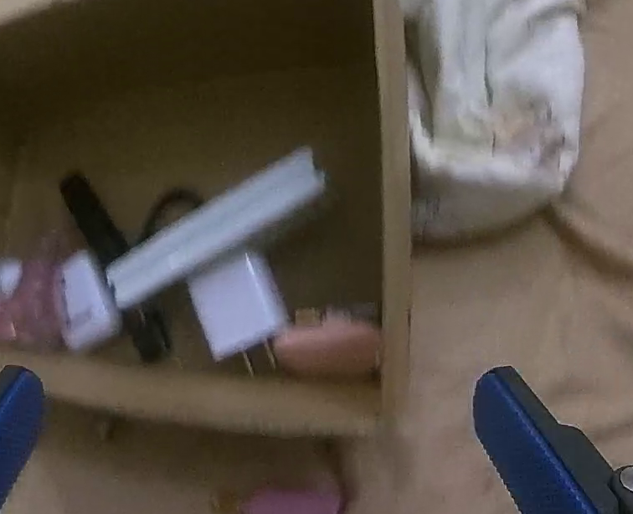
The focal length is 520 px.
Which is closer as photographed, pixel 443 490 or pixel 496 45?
pixel 443 490

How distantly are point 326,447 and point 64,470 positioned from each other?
0.153 m

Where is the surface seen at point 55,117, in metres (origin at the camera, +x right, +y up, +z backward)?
(-0.189, 0.101, -0.331)

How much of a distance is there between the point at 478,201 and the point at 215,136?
15.5 centimetres

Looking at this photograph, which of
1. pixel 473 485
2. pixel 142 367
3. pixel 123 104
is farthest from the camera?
pixel 123 104

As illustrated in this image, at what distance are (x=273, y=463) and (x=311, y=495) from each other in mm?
27

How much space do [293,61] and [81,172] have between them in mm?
160

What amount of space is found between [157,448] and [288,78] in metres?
0.222

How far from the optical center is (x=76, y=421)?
0.269 meters

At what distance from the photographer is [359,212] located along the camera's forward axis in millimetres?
267

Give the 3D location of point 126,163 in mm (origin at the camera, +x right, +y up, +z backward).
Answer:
(-121, 59, -310)

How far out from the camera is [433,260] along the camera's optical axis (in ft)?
0.889

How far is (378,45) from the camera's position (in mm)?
169

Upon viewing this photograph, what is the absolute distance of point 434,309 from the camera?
0.850 ft

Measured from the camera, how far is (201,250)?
242mm

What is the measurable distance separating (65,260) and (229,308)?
0.428 feet

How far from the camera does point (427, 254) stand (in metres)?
0.273

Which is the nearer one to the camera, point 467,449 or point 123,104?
point 467,449

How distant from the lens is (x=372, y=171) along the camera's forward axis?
0.882 ft

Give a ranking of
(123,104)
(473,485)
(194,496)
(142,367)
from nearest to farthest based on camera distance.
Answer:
(473,485) < (194,496) < (142,367) < (123,104)

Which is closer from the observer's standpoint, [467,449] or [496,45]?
[467,449]

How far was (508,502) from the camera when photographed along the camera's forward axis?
8.08 inches

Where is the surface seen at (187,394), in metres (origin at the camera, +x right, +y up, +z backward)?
(-0.053, -0.058, -0.206)
